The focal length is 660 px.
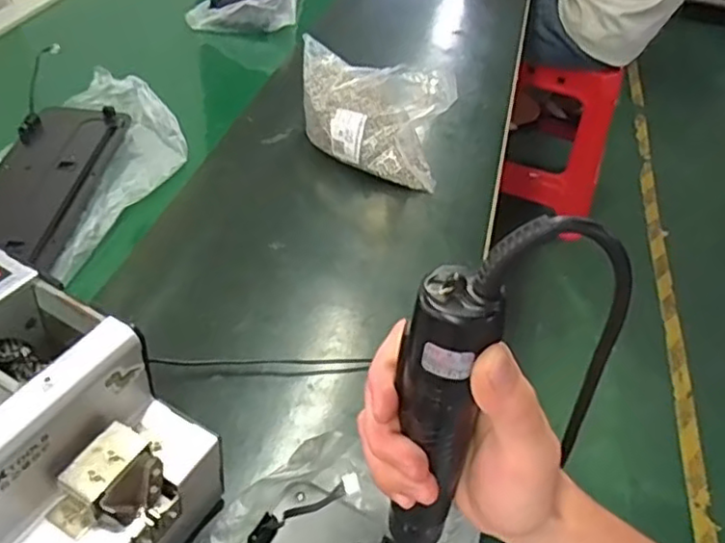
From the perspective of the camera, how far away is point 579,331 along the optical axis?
1.521 meters

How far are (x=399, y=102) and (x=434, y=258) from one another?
0.204m

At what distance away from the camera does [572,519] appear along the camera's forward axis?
0.332 m

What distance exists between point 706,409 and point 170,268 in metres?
1.409

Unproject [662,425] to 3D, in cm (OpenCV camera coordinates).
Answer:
(62.3, 31.9, 136.3)

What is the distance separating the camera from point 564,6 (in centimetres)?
145.3

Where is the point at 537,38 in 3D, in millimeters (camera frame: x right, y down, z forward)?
(406, -541, 1525)

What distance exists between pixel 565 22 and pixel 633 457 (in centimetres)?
94.1

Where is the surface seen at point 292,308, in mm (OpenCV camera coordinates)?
(-65, 34, 607)

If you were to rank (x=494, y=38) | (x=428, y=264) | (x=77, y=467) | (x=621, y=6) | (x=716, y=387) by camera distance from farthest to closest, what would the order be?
(x=716, y=387) > (x=621, y=6) > (x=494, y=38) > (x=428, y=264) > (x=77, y=467)

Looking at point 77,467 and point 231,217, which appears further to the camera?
point 231,217

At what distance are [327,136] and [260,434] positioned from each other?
1.255 ft

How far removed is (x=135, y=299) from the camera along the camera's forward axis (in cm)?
57.9

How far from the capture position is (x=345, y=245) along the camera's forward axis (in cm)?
68.8

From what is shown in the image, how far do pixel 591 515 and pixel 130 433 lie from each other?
0.262 metres

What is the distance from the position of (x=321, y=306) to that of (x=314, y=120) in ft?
0.874

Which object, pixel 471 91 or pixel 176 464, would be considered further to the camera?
pixel 471 91

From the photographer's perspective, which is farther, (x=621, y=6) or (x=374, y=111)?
(x=621, y=6)

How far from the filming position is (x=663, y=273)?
1700mm

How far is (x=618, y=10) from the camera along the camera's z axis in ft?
4.626

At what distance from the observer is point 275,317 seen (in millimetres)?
594

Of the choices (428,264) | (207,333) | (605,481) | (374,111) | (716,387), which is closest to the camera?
(207,333)

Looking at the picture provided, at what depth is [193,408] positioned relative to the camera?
522mm
